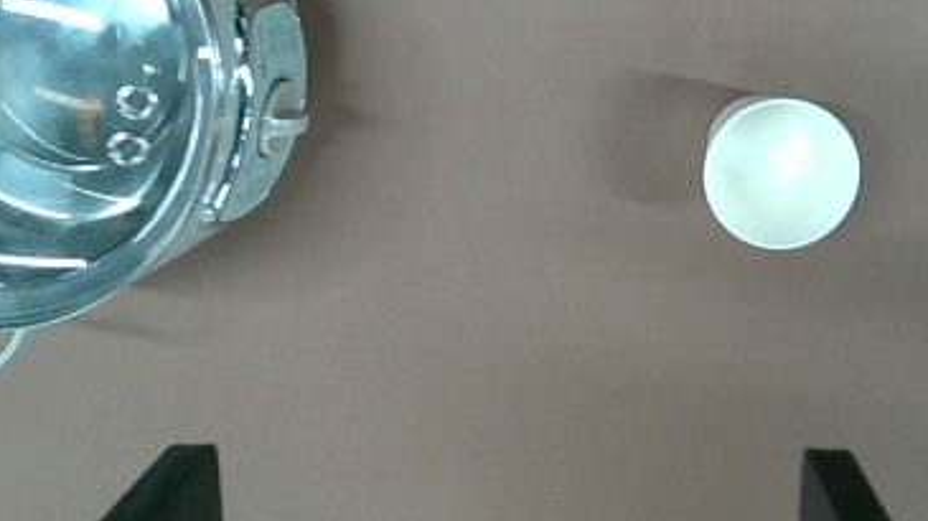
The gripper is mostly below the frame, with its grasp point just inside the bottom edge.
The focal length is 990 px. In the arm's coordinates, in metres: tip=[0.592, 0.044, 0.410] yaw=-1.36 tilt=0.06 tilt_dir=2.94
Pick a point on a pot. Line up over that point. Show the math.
Pot: pixel (31, 36)
Going straight down, the gripper lands at: (573, 132)
Gap right in the picture ≈ -0.275 m
Gap up in the picture ≈ 0.065 m
Picture right, in the arm's axes = (cos(yaw), sin(yaw)) = (cos(-1.36), sin(-1.36)) = (0.209, -0.978)
Picture up, in the arm's axes = (-sin(yaw), cos(yaw)) = (0.978, 0.209)
Move = gap right × picture right + gap up × picture up = -0.275 × (0.209, -0.978) + 0.065 × (0.978, 0.209) = (0.006, 0.283) m
Goal = tip + move = (0.592, 0.044) + (0.006, 0.283) = (0.598, 0.327) m
Length of the move = √(0.006² + 0.283²) = 0.283 m
Already lined up (within 0.02 m)? 0.283 ≥ 0.02, so no
